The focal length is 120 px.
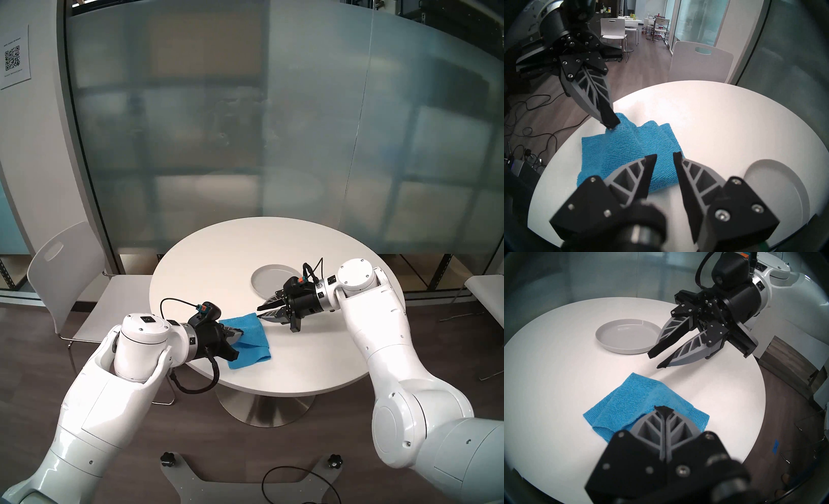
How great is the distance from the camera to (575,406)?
0.595ft

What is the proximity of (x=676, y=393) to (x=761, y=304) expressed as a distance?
0.201 m

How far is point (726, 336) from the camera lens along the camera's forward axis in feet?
0.495

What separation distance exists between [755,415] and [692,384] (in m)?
0.134

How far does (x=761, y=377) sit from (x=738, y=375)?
0.252ft

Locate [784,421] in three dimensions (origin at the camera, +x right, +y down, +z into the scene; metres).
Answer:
(1.315, 0.495, 1.113)

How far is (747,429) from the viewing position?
195 mm

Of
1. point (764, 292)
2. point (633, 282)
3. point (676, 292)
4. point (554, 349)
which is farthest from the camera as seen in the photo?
point (676, 292)

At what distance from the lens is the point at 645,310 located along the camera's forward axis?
1.802 feet

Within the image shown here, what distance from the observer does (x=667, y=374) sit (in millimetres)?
263

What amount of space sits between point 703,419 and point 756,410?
0.411 feet

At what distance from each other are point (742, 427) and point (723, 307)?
0.625ft

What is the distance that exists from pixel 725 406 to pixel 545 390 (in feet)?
1.103

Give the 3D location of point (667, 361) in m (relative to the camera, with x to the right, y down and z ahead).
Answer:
(0.003, -0.020, 0.161)

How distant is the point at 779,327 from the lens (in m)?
1.316

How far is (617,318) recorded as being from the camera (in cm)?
43.8

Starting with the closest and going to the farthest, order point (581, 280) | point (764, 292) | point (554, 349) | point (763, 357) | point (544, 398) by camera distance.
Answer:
point (764, 292), point (544, 398), point (554, 349), point (581, 280), point (763, 357)

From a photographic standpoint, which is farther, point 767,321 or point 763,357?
point 763,357

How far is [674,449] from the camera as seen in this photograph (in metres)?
0.063

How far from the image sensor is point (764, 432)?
1.008 metres

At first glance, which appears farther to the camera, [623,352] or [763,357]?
[763,357]

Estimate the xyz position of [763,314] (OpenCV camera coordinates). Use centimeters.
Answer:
(121.3, -77.7, 132.1)

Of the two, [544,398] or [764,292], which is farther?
[544,398]
